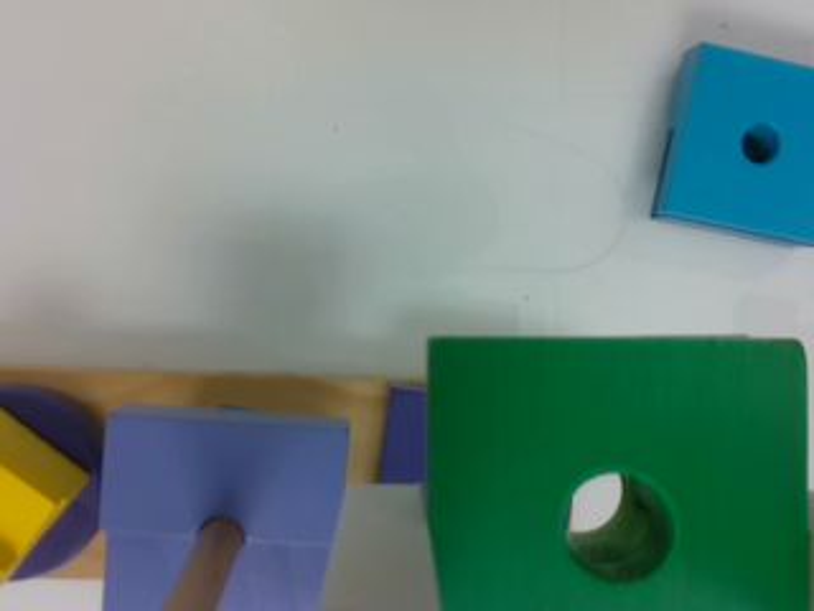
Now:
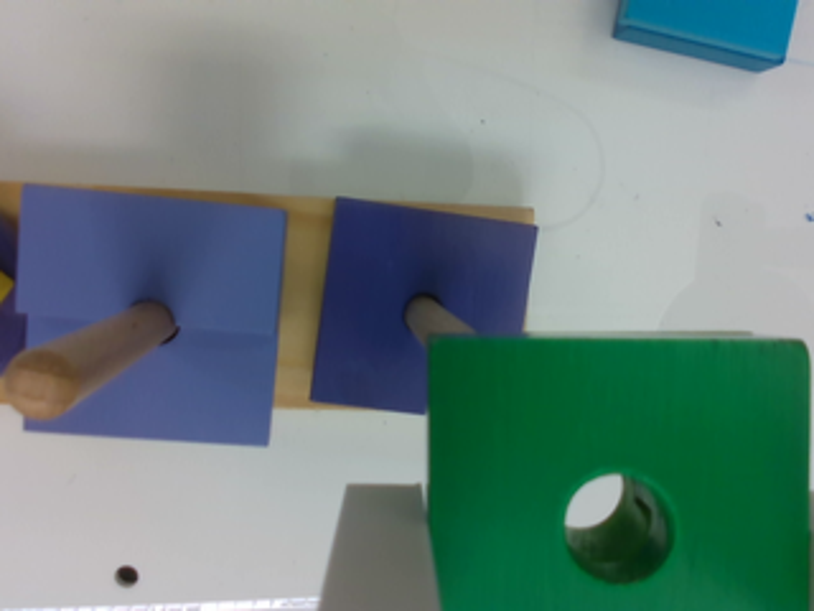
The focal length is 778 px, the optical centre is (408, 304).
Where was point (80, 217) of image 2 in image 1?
[159, 441]
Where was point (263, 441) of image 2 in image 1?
out of view
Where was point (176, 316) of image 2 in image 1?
[246, 531]
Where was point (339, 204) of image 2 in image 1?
[393, 394]
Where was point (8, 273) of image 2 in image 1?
[86, 469]
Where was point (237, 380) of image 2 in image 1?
[300, 585]
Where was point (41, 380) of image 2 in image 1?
out of view
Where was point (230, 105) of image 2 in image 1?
[289, 289]
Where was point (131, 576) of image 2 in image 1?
out of view
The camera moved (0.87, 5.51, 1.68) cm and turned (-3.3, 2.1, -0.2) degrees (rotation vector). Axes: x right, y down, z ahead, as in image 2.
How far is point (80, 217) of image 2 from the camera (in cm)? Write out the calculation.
In image 1: (159, 441)
Lens distortion: small
Corrected for the turn = (159, 441) rotated by (3.3, -2.1, 0.2) degrees = (129, 396)
Shift in y = 396 - 217 = 179 px
Pixels from centre = 396 - 304 = 92 px
Depth = (focal length * move down - pixels from centre * move ahead) / shift = (778 * 5.51 - 92 * 1.68) / 179 = (4286.78 - 154.56) / 179 = 4132.22 / 179 = 23.1 cm
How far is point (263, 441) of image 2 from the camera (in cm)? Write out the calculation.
In image 1: out of view, so can't triangulate
Depth ~ 25.7 cm
